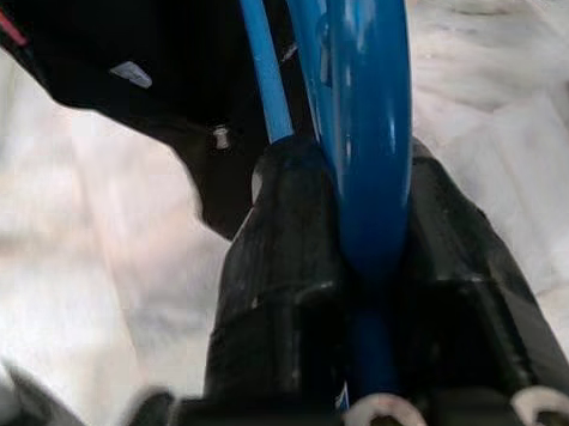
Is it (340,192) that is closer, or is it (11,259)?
(340,192)

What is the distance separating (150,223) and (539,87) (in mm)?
727

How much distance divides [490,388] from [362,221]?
0.107ft

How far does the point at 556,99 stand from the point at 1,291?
1038 millimetres

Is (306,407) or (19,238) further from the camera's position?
(19,238)

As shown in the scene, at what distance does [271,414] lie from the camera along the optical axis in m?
0.061

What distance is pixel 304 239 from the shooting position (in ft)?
0.203

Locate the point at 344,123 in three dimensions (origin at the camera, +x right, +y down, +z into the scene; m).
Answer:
(0.007, -0.011, 0.058)

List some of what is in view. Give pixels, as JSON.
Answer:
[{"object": "blue hanger", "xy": [350, 122]}]

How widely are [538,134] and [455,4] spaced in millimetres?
313

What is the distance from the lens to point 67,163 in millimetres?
982

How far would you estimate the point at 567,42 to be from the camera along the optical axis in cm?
83.4

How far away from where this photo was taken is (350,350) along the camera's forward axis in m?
0.067

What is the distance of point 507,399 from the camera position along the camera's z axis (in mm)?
63

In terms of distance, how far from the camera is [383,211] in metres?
0.060

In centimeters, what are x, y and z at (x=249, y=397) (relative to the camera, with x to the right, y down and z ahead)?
(-0.4, 2.4, 6.5)

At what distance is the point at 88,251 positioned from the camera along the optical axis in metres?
0.884
